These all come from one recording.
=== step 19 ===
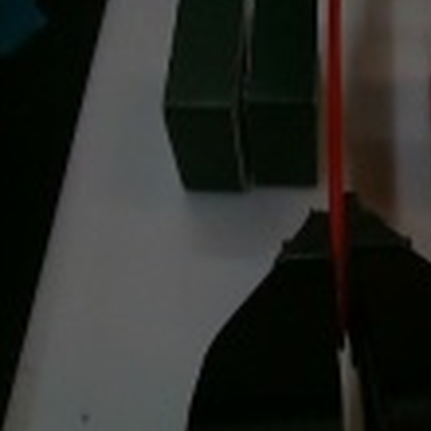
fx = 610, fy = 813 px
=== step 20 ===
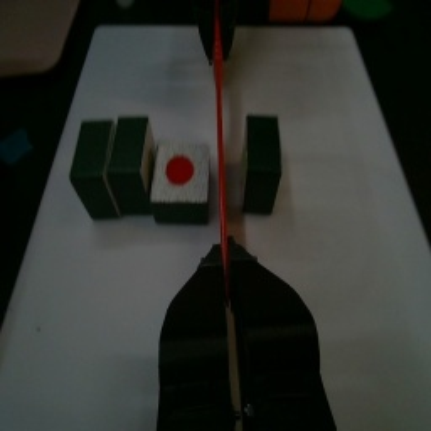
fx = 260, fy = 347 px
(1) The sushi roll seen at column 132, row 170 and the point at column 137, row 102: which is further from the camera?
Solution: The point at column 137, row 102.
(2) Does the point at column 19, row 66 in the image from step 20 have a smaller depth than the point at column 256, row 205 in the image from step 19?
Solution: No.
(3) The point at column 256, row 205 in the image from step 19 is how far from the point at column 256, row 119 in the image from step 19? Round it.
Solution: Approx. 1 inch.
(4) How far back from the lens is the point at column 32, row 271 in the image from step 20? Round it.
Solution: Approx. 6 inches.
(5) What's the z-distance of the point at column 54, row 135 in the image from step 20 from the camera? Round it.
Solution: Approx. 8 inches.
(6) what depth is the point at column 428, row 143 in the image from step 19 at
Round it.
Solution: Approx. 7 inches.
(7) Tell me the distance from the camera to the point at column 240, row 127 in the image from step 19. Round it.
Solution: Approx. 7 inches.
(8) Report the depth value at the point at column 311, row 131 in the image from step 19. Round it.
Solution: Approx. 6 inches.
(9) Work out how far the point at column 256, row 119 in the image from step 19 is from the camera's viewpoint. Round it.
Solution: Approx. 6 inches.
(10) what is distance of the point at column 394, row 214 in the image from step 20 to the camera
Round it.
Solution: Approx. 7 inches.
